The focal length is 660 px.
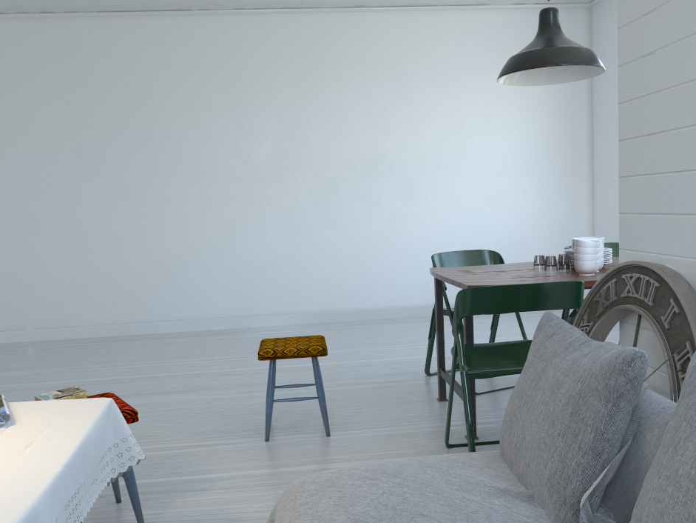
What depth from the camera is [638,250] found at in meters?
2.57

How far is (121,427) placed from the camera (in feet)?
8.01

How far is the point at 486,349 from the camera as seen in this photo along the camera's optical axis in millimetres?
3575

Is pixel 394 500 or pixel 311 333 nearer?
pixel 394 500

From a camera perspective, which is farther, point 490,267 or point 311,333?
point 311,333

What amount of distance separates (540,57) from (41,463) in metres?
3.29

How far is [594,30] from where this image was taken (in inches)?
308

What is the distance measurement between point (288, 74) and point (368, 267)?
2.45 metres

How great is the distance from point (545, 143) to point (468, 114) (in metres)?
1.02

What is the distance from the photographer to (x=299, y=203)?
781 cm

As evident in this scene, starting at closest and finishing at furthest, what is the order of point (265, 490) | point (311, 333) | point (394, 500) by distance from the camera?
1. point (394, 500)
2. point (265, 490)
3. point (311, 333)

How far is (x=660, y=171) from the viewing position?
238cm

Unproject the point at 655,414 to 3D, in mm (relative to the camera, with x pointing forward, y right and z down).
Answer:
(1675, 796, 395)

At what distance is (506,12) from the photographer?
783 cm

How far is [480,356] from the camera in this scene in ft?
11.3

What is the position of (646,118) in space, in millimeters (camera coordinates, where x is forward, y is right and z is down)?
(2468, 1127, -538)

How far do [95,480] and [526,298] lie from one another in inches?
78.5

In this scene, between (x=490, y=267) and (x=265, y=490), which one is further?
(x=490, y=267)

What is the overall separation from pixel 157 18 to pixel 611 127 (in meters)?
5.33

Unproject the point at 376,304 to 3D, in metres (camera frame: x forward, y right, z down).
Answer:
(7.98, 0.35, 0.52)

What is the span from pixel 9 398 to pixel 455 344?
380 centimetres

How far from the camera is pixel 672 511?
1346 mm

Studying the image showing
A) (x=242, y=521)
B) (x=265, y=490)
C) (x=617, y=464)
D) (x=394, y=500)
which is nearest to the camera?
(x=617, y=464)
